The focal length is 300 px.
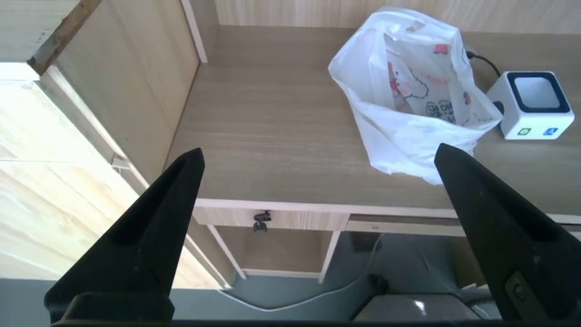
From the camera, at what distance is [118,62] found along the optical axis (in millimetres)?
356

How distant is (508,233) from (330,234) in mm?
622

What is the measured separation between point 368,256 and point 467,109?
2.406 feet

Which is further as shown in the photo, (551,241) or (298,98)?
(298,98)

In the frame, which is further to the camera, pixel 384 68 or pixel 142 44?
pixel 384 68

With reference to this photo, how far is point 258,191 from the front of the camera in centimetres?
46.6

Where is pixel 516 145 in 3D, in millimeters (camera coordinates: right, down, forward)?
(392, -40, 514)

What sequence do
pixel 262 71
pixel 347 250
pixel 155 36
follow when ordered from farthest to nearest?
pixel 347 250
pixel 262 71
pixel 155 36

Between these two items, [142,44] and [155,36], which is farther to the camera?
[155,36]

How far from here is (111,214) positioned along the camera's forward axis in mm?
495

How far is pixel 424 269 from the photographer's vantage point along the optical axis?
3.502 feet

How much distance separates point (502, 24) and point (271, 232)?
2.779 feet

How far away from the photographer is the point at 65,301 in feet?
0.220

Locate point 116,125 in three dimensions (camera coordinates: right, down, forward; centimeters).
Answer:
(-20.4, -5.1, 35.8)

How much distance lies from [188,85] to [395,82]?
0.400 meters

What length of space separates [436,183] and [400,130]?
101mm

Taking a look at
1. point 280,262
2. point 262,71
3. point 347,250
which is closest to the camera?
point 262,71

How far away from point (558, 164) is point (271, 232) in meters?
0.773

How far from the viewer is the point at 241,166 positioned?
1.609 ft

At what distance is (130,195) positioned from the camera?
432 mm

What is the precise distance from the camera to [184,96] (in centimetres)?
56.7

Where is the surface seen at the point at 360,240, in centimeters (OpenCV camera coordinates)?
(27.1, 26.7, 113.1)

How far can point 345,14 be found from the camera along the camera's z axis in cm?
67.2
